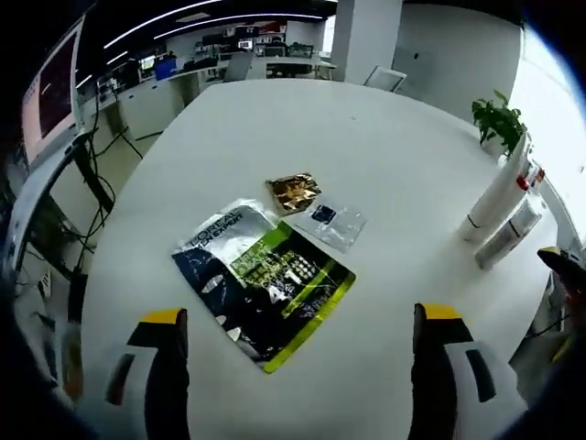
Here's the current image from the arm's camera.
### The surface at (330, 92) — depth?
62.1 cm.

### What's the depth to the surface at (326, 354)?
12.9 cm.

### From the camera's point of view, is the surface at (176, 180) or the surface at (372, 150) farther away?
The surface at (372, 150).

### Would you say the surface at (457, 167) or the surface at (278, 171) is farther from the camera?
The surface at (457, 167).

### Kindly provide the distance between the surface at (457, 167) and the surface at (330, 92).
52.5 cm.

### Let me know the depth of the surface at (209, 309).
14.5 cm.

